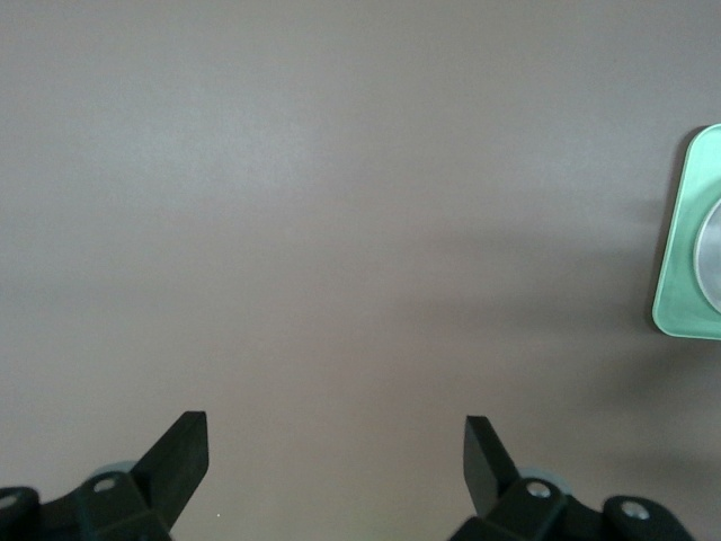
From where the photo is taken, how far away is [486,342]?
58.0cm

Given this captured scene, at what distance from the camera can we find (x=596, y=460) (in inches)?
23.98

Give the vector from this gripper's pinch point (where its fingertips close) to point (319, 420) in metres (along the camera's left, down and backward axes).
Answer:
(0.052, 0.140, -0.440)

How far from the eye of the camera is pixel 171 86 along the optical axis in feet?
1.728

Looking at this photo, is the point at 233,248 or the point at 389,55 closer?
the point at 389,55

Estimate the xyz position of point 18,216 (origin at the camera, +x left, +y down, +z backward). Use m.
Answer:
(0.446, -0.075, -0.558)

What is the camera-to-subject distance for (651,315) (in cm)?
57.1

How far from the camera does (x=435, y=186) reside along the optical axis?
545 millimetres

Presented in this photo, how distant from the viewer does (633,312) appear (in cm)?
57.1

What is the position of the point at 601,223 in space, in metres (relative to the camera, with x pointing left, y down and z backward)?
(-0.301, -0.066, -0.551)

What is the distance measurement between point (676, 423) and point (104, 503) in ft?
2.348

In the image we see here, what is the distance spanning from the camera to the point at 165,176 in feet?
1.794

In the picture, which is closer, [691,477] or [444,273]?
[444,273]

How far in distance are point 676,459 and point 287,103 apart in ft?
2.335

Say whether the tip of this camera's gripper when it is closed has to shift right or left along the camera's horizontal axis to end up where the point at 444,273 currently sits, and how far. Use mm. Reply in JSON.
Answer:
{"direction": "right", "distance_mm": 114}

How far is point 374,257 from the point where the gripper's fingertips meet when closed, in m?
0.408

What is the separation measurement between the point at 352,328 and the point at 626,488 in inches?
17.96

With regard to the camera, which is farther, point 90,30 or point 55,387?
point 55,387

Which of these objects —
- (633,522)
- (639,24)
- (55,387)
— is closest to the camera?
(633,522)

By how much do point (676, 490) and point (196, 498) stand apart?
688 mm

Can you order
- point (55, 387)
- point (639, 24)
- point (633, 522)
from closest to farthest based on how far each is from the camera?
point (633, 522), point (639, 24), point (55, 387)

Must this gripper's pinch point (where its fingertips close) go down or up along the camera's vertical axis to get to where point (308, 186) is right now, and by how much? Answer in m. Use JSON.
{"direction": "up", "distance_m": 0.173}

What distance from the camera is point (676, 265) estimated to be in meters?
0.552

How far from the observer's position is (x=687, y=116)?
0.526 metres

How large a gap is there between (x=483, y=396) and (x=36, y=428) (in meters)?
0.630

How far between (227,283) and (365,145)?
0.823 ft

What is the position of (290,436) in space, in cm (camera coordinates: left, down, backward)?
(10.4, 22.6, -61.0)
